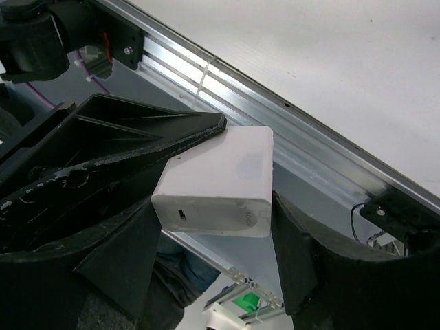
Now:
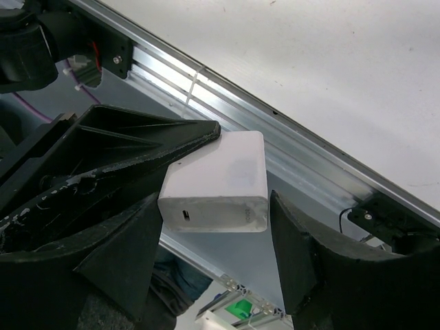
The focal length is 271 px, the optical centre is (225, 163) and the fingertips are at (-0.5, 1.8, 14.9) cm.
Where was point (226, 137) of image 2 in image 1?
[232, 131]
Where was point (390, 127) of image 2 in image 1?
[408, 120]
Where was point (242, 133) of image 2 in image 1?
[249, 128]
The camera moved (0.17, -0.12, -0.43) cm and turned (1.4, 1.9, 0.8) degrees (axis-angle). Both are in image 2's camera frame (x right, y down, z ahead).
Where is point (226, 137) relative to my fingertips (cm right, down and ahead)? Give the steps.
Same point in image 1: (232, 131)
Lens distortion: small
Corrected for the turn = (232, 131) rotated by (-1.4, -1.9, -0.8) degrees = (223, 138)
Parallax in x = 223 - 226 = -3 px, too small to triangulate
Depth by eye: about 17.4 cm
Right of the camera = (x - centre x) * depth / focal length = (226 - 225) * 17.4 / 271 = 0.1 cm
Down from the camera = (y - centre y) * depth / focal length = (137 - 163) * 17.4 / 271 = -1.7 cm
From the fingertips = (right, down, depth) - fingertips = (0.1, -1.7, 17.4) - (-0.5, 1.8, 14.9) = (0.6, -3.5, 2.5) cm
Between the fingers? no
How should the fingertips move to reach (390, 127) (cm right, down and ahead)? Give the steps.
Same point in image 1: (408, 120)
Lens distortion: small
Corrected for the turn = (408, 120) rotated by (-1.4, -1.9, -0.8) degrees = (394, 125)
Parallax in x = 394 - 390 = 4 px, too small to triangulate
Depth by eye: about 31.8 cm
Right of the camera: about 19.6 cm
Down from the camera: about -4.3 cm
From the fingertips = (right, down, depth) - fingertips = (19.6, -4.3, 31.8) - (-0.5, 1.8, 14.9) = (20.1, -6.1, 16.9) cm
Between the fingers? no
